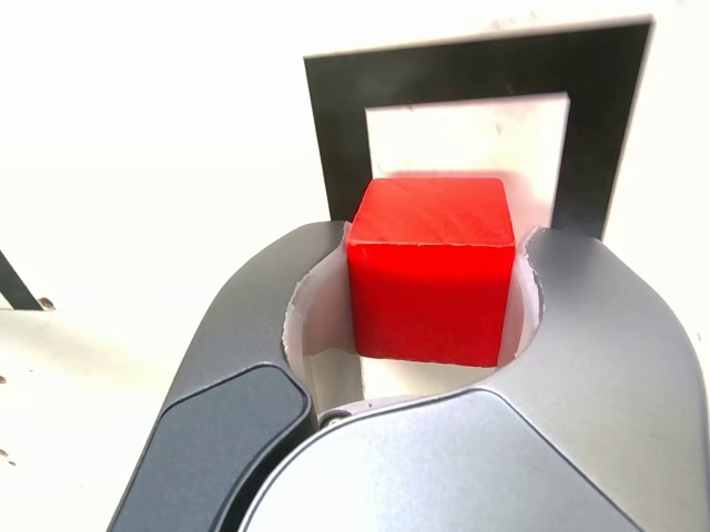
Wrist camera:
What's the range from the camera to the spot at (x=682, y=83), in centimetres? Looks like 12.1 centimetres.
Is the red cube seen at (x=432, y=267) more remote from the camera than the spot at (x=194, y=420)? Yes.
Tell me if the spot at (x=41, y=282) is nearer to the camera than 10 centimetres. No.
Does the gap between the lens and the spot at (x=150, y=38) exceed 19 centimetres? No.
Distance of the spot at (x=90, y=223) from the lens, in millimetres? Approximately 191 millimetres.
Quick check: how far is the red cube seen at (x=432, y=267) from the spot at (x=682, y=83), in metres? Straight line: 0.093 metres.
